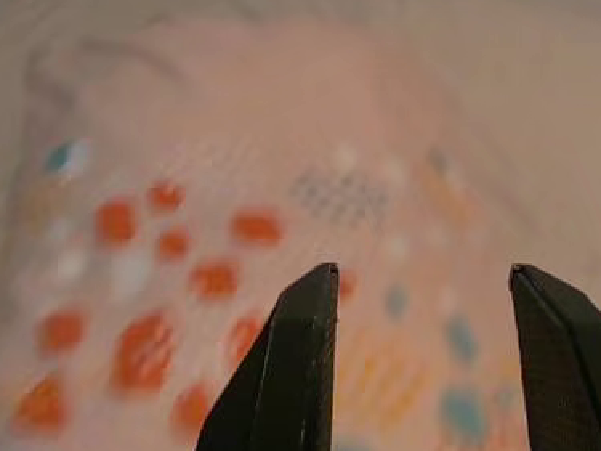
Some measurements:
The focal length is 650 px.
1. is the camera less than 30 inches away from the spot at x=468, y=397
Yes.
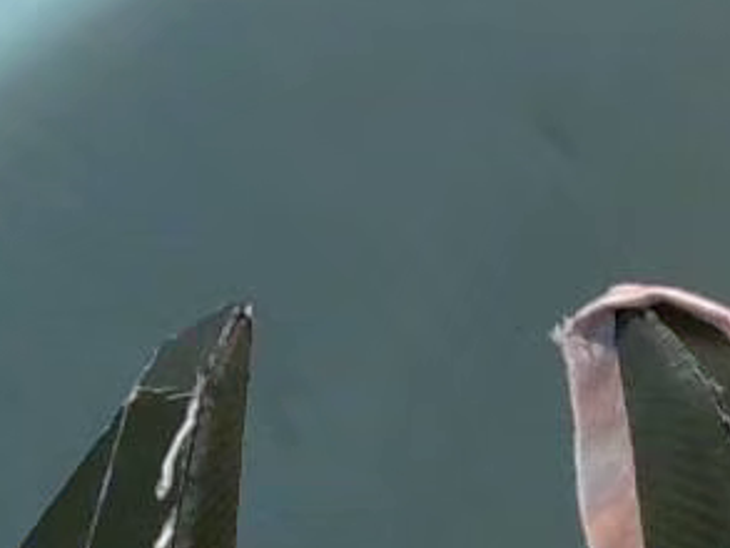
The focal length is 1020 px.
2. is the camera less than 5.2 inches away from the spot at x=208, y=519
Yes.
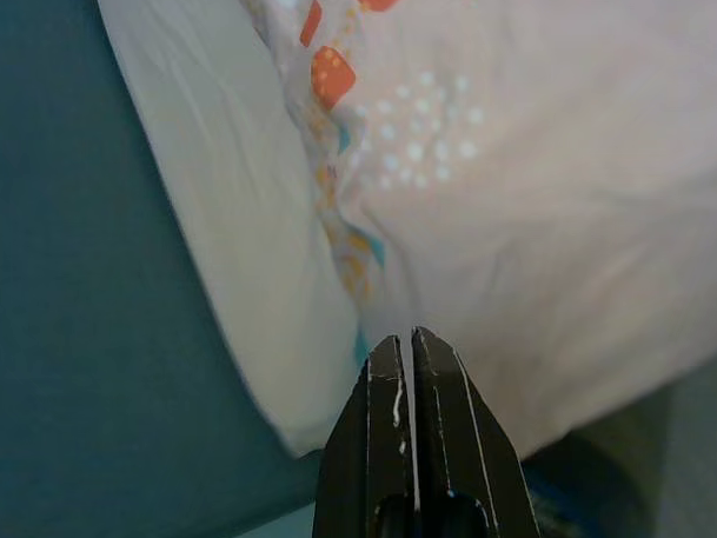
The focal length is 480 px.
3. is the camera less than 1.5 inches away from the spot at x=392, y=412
No.
